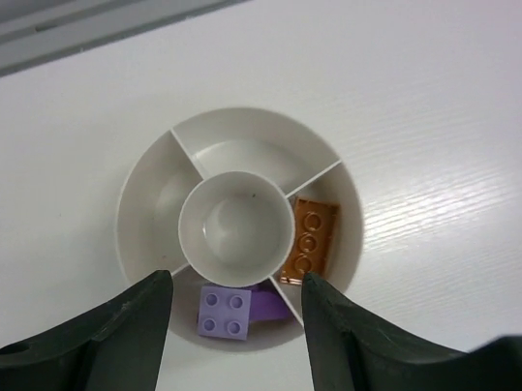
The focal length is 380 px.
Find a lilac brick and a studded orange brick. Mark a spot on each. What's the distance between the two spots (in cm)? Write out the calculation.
Lilac brick: at (226, 314), depth ≈ 23.6 cm
Studded orange brick: at (312, 237), depth ≈ 27.2 cm
Difference in the image plane ≈ 7.6 cm
Depth difference = 27.2 - 23.6 = 3.6 cm
Total distance = sqrt(difference in the image plane^2 + depth difference^2) = sqrt(7.6^2 + 3.6^2) = 8.4 cm
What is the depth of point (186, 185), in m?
0.30
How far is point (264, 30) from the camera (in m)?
0.31
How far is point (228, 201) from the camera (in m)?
0.29
